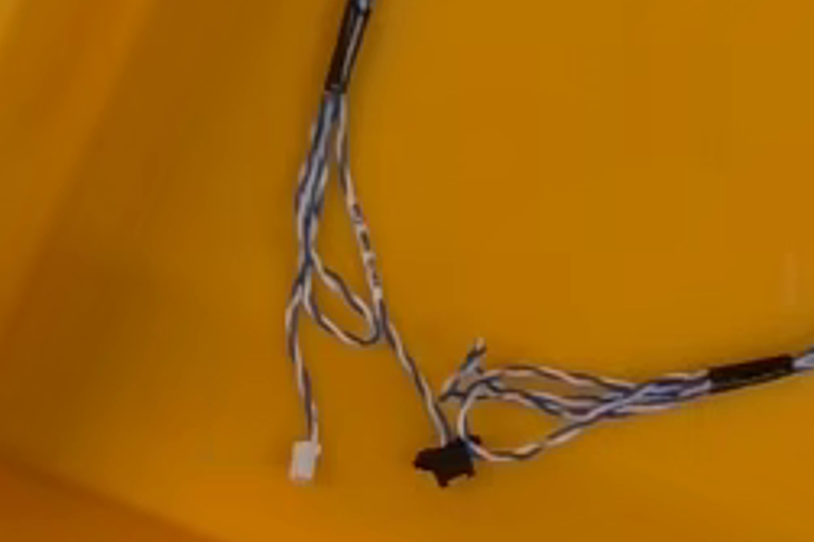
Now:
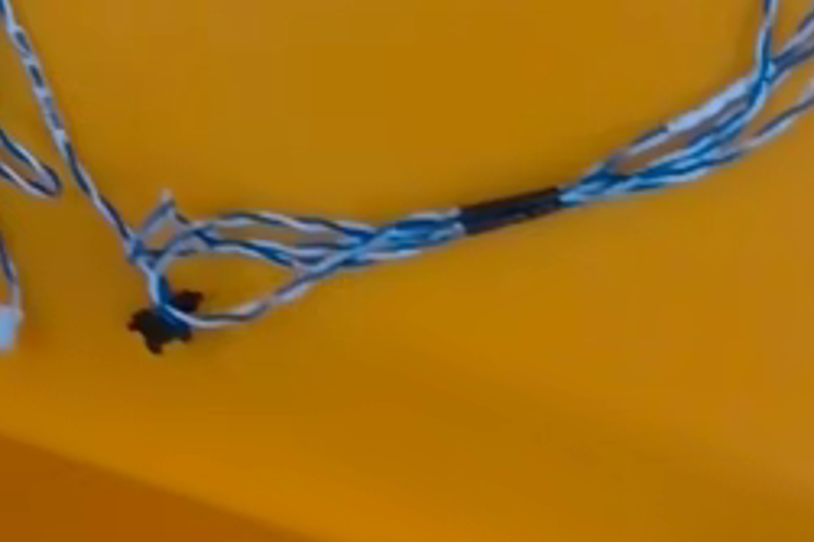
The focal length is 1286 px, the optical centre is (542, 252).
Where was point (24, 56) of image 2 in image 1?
[357, 224]
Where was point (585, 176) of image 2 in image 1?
[812, 347]
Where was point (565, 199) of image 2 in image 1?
[795, 365]
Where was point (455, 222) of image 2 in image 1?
[703, 381]
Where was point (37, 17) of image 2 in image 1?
[370, 197]
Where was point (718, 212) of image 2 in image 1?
out of view
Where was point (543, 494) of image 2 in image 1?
out of view
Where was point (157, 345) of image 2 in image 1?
[444, 479]
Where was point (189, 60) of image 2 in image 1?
[496, 235]
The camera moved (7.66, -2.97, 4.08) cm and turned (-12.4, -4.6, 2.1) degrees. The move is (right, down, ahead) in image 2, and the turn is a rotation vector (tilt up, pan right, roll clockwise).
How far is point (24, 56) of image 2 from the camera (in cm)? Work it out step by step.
Match in image 1: (357, 224)
Lens distortion: small
Without the rotation = (357, 224) rotated by (12.4, 4.6, -2.1) degrees = (452, -54)
Shift in x = 452 - 24 = 428 px
Pixels from centre = 452 - 542 = -90 px
Depth = (focal length · move right - pixels from centre · move ahead) / shift = (1286 · 7.66 - (-90) · 4.08) / 428 = (9850.76 - (-367.2)) / 428 = 10217.96 / 428 = 23.9 cm
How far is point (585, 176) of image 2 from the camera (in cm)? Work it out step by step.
Match in image 1: (812, 347)
Lens distortion: small
Without the rotation = (812, 347) rotated by (12.4, 4.6, -2.1) degrees = (923, 54)
Shift in x = 923 - 585 = 338 px
Pixels from centre = 923 - 542 = 381 px
Depth = (focal length · move right - pixels from centre · move ahead) / shift = (1286 · 7.66 - 381 · 4.08) / 338 = (9850.76 - 1554.48) / 338 = 8296.28 / 338 = 24.5 cm
